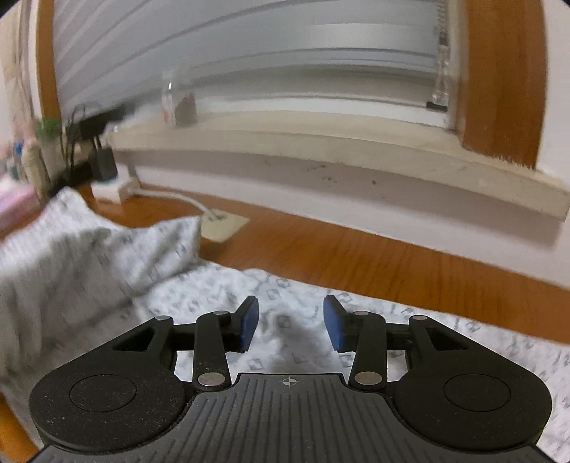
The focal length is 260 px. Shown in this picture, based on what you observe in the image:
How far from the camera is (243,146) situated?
0.862 ft

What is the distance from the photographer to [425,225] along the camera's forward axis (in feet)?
0.81

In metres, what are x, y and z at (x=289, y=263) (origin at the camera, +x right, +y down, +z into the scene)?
(-0.001, 0.026, 0.250)

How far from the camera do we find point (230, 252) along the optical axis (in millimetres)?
269

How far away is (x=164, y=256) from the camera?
0.732 feet

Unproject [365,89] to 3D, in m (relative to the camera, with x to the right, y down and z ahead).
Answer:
(0.096, -0.187, 0.291)

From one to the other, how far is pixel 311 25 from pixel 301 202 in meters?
0.23

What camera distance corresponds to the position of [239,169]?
33.8 cm

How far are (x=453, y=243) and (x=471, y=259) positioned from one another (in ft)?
0.10

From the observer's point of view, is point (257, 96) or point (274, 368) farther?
point (257, 96)

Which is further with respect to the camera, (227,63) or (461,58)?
(227,63)

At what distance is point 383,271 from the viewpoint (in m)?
0.23

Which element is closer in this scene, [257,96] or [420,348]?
[420,348]

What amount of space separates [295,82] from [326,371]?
34.8cm

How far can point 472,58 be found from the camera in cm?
14.2

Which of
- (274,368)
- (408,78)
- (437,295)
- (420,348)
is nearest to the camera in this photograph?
(420,348)

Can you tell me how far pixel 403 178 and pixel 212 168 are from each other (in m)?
0.26

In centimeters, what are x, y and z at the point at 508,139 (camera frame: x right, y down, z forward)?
(18.1, -8.0, 15.2)

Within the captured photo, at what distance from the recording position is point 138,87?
0.45 metres

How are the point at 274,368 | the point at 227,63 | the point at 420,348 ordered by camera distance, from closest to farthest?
the point at 420,348, the point at 274,368, the point at 227,63

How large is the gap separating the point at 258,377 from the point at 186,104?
365 mm

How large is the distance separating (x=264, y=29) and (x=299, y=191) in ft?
0.79

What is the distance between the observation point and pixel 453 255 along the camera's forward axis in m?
0.24
